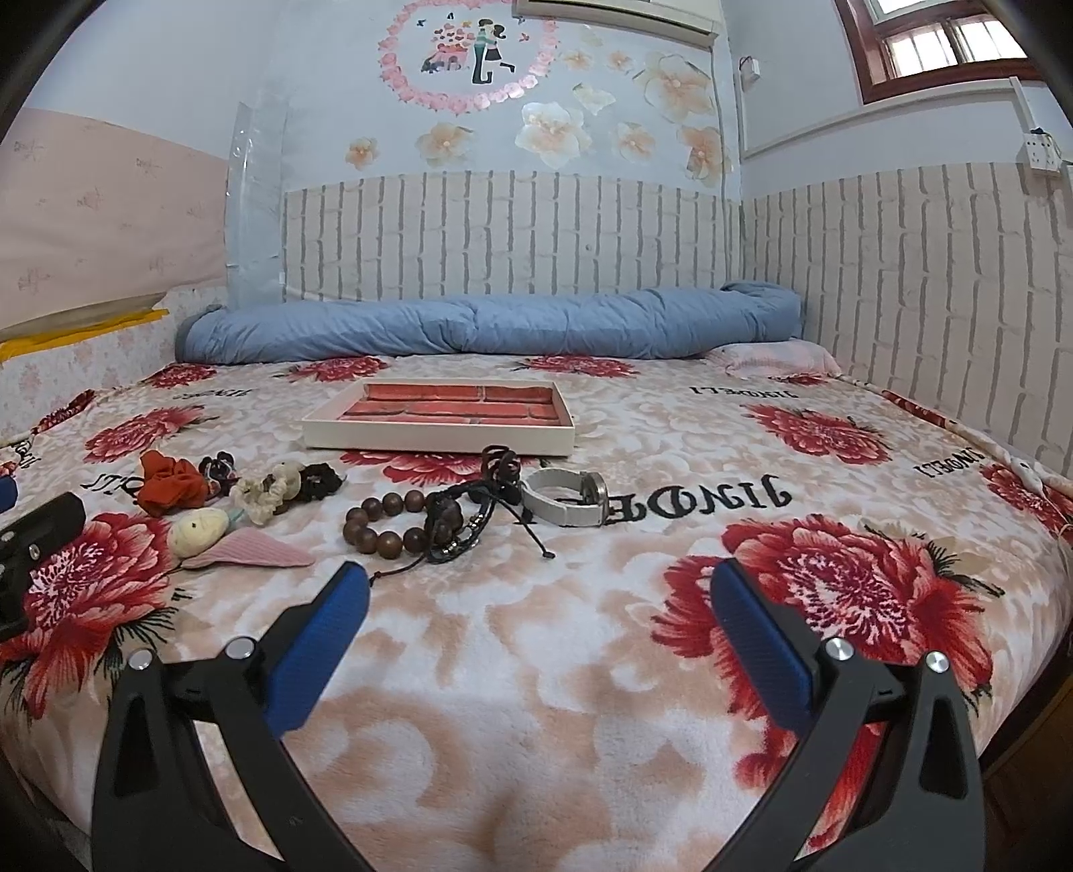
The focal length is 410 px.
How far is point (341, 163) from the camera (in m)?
1.18
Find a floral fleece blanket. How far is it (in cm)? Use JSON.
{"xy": [516, 710], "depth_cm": 16.0}
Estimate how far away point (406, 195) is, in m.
1.27
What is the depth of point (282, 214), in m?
1.22
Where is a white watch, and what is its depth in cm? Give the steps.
Position in the image: (594, 507)
Edge pixels: (522, 495), (608, 498)
Size in pixels = √((608 - 522)² + (498 - 495)²) = 86 px
Actual size ≈ 7.3 cm
Depth = focal length × actual size / size in pixels = 410 × 7.3 / 86 = 34.8 cm
